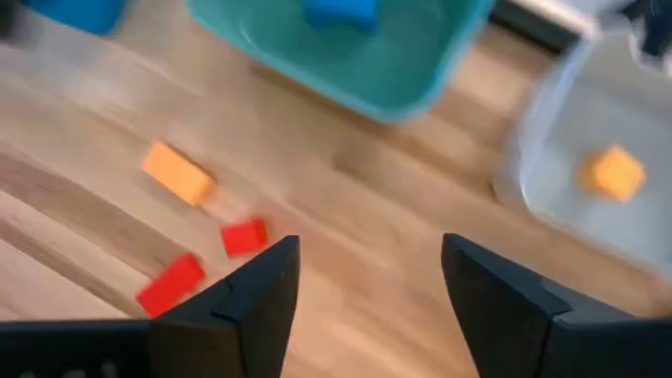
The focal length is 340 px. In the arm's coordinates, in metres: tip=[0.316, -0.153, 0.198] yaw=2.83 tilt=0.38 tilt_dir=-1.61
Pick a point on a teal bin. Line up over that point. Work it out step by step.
Teal bin: at (381, 69)
Where the gripper would land: (378, 211)
Gap right in the image ≈ 0.003 m
Gap up in the image ≈ 0.130 m
Image right, in the arm's axes = (cos(yaw), sin(yaw)) = (cos(2.83), sin(2.83)) = (-0.952, 0.307)
Image up, in the arm's axes = (-sin(yaw), cos(yaw)) = (-0.307, -0.952)
Move = gap right · image right + gap up · image up = 0.003 · (-0.952, 0.307) + 0.130 · (-0.307, -0.952) = (-0.043, -0.123) m
Goal = tip + move = (0.316, -0.153) + (-0.043, -0.123) = (0.273, -0.276) m
Distance to move = √((-0.043)² + (-0.123)²) = 0.130 m
Lined up before moving (within 0.02 m)? 0.130 ≥ 0.02, so no
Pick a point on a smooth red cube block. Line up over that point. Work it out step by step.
Smooth red cube block: at (179, 279)
Where the gripper would land: (378, 211)
Gap right in the image ≈ -0.183 m
Gap up in the image ≈ -0.063 m
Image right, in the arm's axes = (cos(yaw), sin(yaw)) = (cos(2.83), sin(2.83)) = (-0.952, 0.307)
Image up, in the arm's axes = (-sin(yaw), cos(yaw)) = (-0.307, -0.952)
Move = gap right · image right + gap up · image up = -0.183 · (-0.952, 0.307) + (-0.063) · (-0.307, -0.952) = (0.194, 0.004) m
Goal = tip + move = (0.316, -0.153) + (0.194, 0.004) = (0.510, -0.149) m
Distance to move = √(0.194² + 0.004²) = 0.194 m
Lined up before moving (within 0.02 m)? 0.194 ≥ 0.02, so no
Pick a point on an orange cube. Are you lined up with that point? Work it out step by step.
Orange cube: at (173, 171)
Where the gripper would land: (378, 211)
Gap right in the image ≈ -0.187 m
Gap up in the image ≈ 0.036 m
Image right, in the arm's axes = (cos(yaw), sin(yaw)) = (cos(2.83), sin(2.83)) = (-0.952, 0.307)
Image up, in the arm's axes = (-sin(yaw), cos(yaw)) = (-0.307, -0.952)
Move = gap right · image right + gap up · image up = -0.187 · (-0.952, 0.307) + 0.036 · (-0.307, -0.952) = (0.167, -0.092) m
Goal = tip + move = (0.316, -0.153) + (0.167, -0.092) = (0.483, -0.245) m
Distance to move = √(0.167² + (-0.092)²) = 0.191 m
Lined up (within 0.02 m)? 0.191 ≥ 0.02, so no
